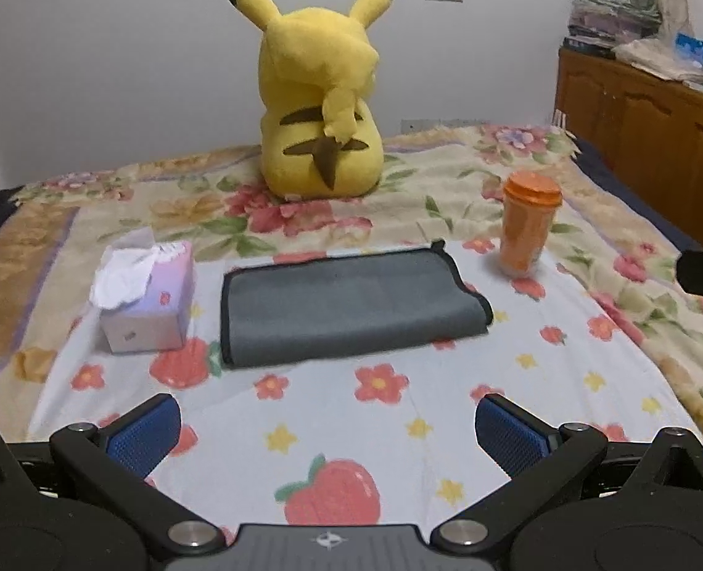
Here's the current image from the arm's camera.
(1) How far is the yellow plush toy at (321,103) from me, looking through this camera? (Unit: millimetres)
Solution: Approx. 766 millimetres
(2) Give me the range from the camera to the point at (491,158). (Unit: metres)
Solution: Approx. 1.045 metres
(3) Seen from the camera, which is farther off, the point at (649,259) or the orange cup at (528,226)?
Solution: The point at (649,259)
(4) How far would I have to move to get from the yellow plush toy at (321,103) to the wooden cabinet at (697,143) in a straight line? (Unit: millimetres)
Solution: Approx. 1244 millimetres
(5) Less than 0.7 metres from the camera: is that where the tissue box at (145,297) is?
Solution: Yes
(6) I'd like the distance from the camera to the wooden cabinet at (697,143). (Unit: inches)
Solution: Approx. 44.3 inches
